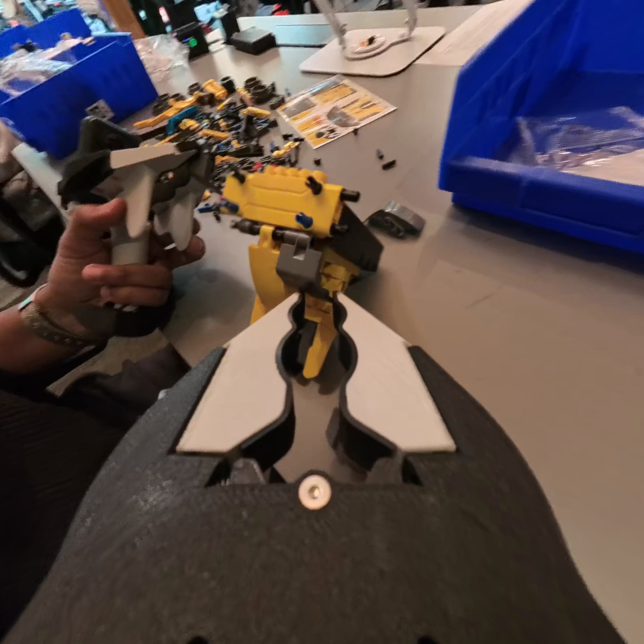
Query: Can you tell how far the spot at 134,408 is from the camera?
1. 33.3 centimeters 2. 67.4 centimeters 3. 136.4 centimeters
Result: 1.
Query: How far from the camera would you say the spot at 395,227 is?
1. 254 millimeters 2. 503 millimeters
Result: 1.
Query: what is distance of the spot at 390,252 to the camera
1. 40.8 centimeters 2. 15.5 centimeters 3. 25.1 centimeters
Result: 3.
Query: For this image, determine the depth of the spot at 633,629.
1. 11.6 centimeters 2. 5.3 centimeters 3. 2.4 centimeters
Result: 1.
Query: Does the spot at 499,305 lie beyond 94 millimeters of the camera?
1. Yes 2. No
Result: 1.
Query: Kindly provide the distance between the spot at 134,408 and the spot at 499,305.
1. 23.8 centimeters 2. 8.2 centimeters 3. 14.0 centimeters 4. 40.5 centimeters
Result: 4.
